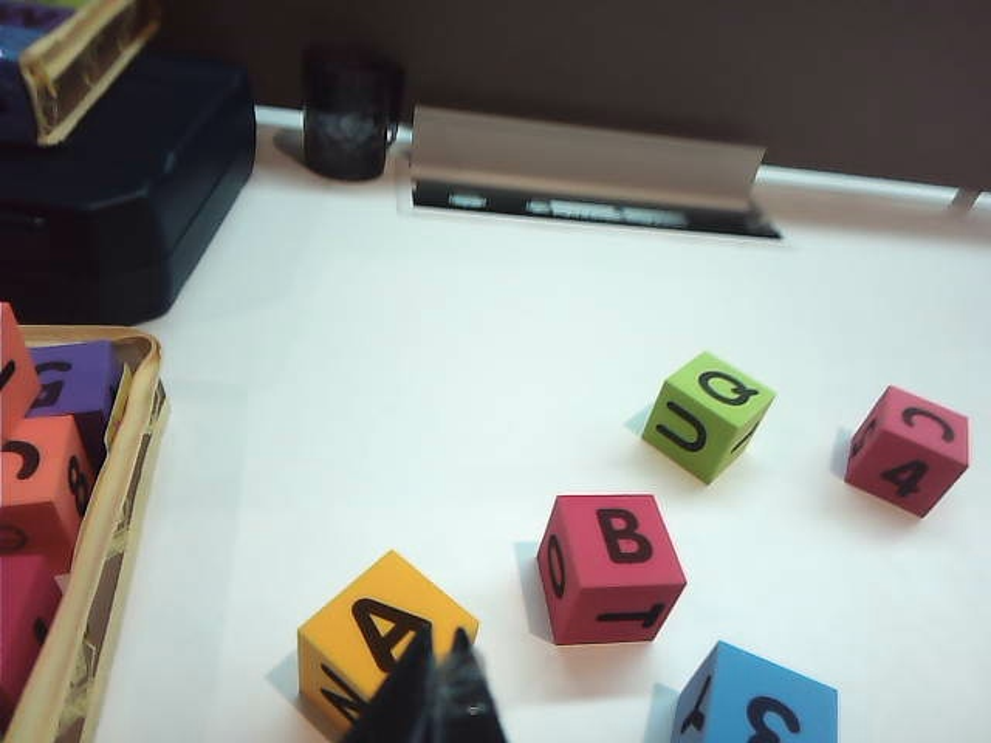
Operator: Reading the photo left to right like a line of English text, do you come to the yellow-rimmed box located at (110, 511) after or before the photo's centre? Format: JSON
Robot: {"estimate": "before"}
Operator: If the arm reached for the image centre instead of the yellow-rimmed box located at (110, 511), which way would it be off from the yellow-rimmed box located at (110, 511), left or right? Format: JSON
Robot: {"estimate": "right"}
